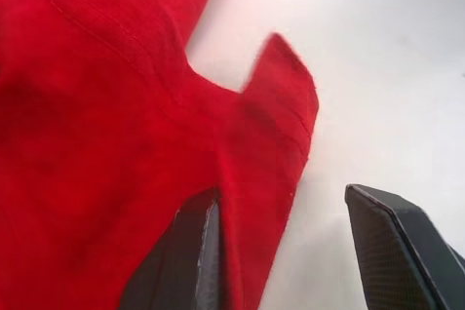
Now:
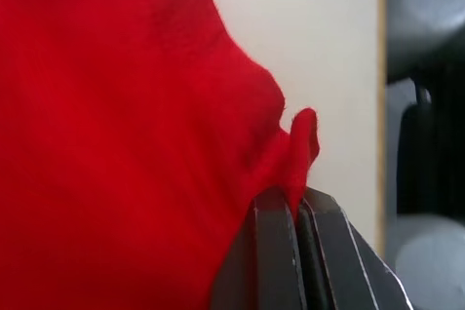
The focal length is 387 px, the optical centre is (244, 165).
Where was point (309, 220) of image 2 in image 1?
on the gripper
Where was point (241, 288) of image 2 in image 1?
on the gripper
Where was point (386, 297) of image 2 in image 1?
on the gripper
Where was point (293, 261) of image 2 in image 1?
on the gripper
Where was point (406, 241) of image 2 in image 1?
out of view
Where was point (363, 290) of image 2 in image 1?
on the gripper
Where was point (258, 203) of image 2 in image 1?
on the gripper
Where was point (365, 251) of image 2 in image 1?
on the gripper
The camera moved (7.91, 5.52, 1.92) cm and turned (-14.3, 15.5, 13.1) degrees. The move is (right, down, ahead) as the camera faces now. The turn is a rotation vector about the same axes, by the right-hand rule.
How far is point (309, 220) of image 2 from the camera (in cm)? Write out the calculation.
In image 1: it moves with the camera, so can't triangulate
Estimated depth ≈ 7.2 cm
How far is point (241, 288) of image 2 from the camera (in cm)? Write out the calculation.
In image 1: it moves with the camera, so can't triangulate
Estimated depth ≈ 6.4 cm
